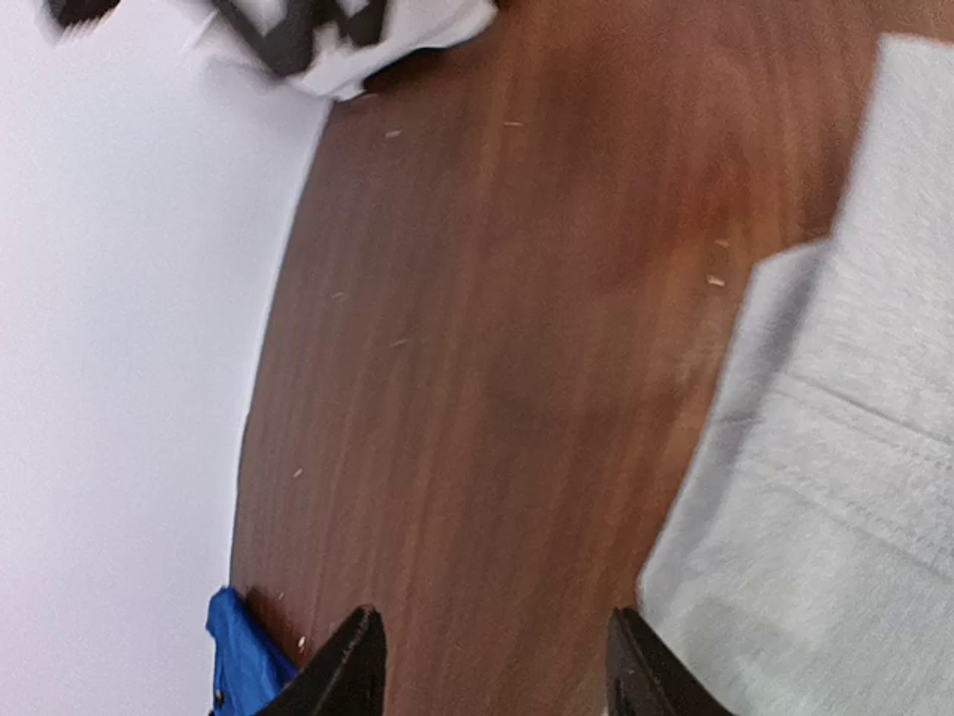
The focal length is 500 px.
Figure out the distance from the fingertips to the blue garment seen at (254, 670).
A) 15.0 inches
B) 8.0 inches
Answer: A)
